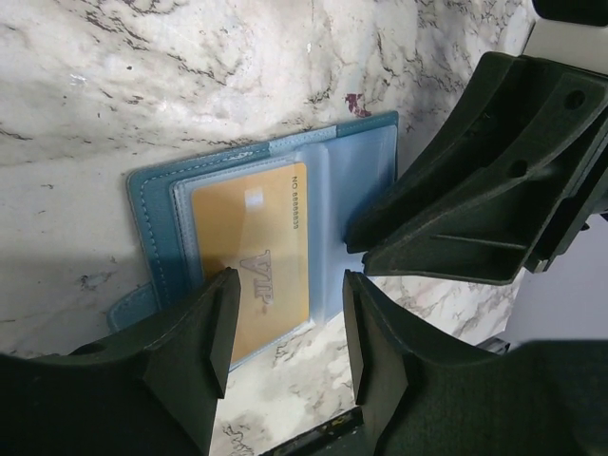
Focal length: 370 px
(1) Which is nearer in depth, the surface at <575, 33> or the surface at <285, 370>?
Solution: the surface at <575, 33>
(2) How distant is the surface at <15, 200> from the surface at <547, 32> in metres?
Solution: 0.232m
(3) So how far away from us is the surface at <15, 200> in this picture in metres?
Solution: 0.101m
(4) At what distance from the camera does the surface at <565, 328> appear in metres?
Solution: 0.627m
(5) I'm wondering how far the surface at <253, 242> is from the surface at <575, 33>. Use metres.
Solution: 0.176m
